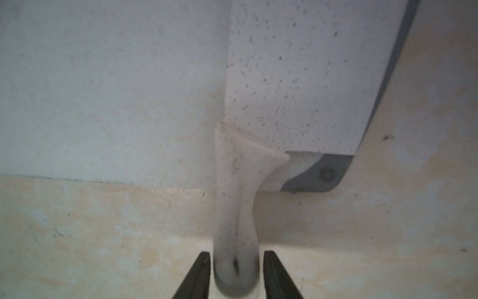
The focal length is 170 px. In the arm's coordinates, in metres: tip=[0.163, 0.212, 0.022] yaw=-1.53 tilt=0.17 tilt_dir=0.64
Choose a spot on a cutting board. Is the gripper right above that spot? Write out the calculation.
Cutting board: at (103, 90)
Going straight down, the gripper lands at: (237, 250)
Gap right in the image ≈ -0.063 m
Gap up in the image ≈ 0.080 m
Image right, in the arm's axes = (cos(yaw), sin(yaw)) = (cos(-1.53), sin(-1.53)) = (0.041, -0.999)
Image up, in the arm's axes = (-sin(yaw), cos(yaw)) = (0.999, 0.041)
Move = gap right × image right + gap up × image up = -0.063 × (0.041, -0.999) + 0.080 × (0.999, 0.041) = (0.077, 0.066) m
Target = tip + move = (0.163, 0.212) + (0.077, 0.066) = (0.240, 0.278) m
Distance to move = √(0.077² + 0.066²) = 0.101 m
Lined up (within 0.02 m)? 0.101 ≥ 0.02, so no
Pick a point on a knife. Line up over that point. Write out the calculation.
Knife: at (284, 90)
Going straight down, the gripper lands at: (237, 250)
Gap right in the image ≈ 0.019 m
Gap up in the image ≈ 0.080 m
Image right, in the arm's axes = (cos(yaw), sin(yaw)) = (cos(-1.53), sin(-1.53)) = (0.041, -0.999)
Image up, in the arm's axes = (-sin(yaw), cos(yaw)) = (0.999, 0.041)
Move = gap right × image right + gap up × image up = 0.019 × (0.041, -0.999) + 0.080 × (0.999, 0.041) = (0.081, -0.016) m
Target = tip + move = (0.163, 0.212) + (0.081, -0.016) = (0.244, 0.196) m
Distance to move = √(0.081² + (-0.016)²) = 0.083 m
Lined up before the move (within 0.02 m)? 0.083 ≥ 0.02, so no
